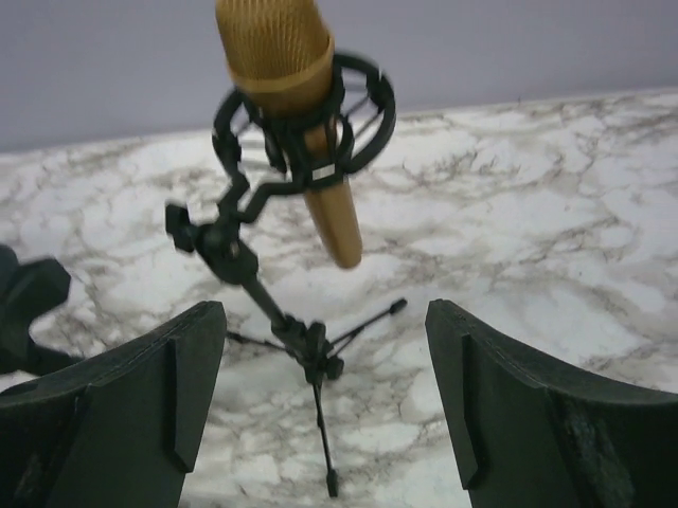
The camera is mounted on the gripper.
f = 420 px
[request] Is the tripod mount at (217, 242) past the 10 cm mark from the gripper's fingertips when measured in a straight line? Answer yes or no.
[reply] no
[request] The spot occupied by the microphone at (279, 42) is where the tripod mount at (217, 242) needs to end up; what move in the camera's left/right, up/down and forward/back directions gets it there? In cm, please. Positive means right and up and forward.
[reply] 3.0, 8.0, -1.9
